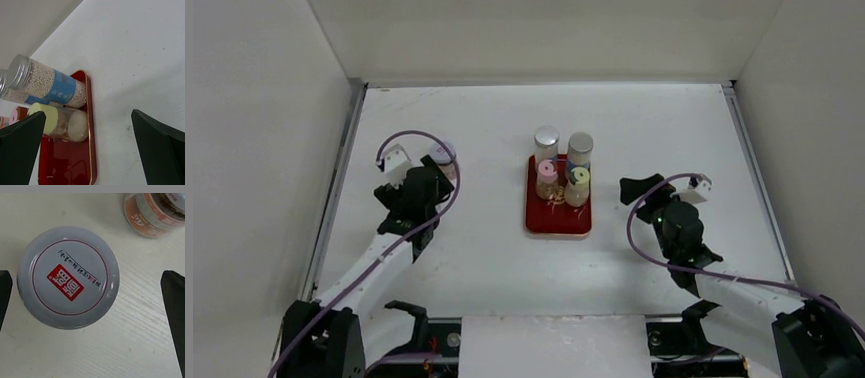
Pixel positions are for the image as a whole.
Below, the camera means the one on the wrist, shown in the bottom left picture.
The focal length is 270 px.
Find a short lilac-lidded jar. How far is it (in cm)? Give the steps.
Position in the image: (68, 276)
Edge pixels: (17, 277), (119, 277)
Span in the image = 119 − 17 = 102 px
Physical span ≈ 6.0 cm
Distance from the camera = focal length × physical span / span in the image = 270 × 6.0 / 102 = 15.9 cm
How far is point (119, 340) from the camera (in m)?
0.252
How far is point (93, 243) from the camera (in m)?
0.164
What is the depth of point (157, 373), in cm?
25.4
